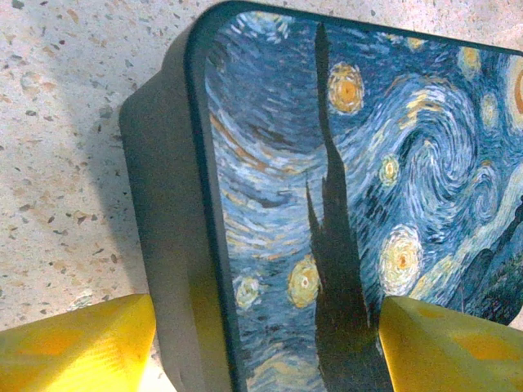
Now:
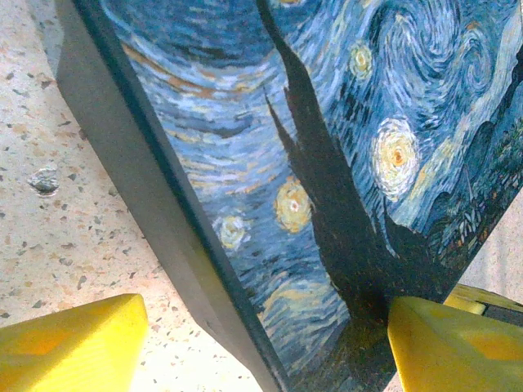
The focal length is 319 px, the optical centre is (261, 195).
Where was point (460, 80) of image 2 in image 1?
[468, 206]
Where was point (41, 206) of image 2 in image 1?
hidden
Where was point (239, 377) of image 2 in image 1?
out of view
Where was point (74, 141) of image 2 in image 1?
[107, 266]
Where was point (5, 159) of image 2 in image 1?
[47, 294]
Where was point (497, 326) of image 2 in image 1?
on the gripper
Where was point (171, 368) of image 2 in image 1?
out of view
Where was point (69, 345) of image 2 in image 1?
on the gripper
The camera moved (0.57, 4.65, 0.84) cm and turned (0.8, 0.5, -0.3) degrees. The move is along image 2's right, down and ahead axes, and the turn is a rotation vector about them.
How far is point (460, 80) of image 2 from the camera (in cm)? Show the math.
Match in image 1: (468, 206)
Lens distortion: small
Without the rotation = (468, 206) rotated by (-0.8, -0.5, 0.3) degrees = (464, 211)
Shift in y = 211 − 80 = 131 px
Pixels from centre = 211 − 195 = 16 px
Depth = (focal length × move down − pixels from centre × move ahead) ÷ shift = (319 × 4.65 − 16 × 0.84) ÷ 131 = (1483.35 − 13.44) ÷ 131 = 1469.91 ÷ 131 = 11.2 cm
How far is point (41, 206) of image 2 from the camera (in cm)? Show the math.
Match in image 1: hidden, so can't triangulate
Estimated depth ≈ 10.5 cm
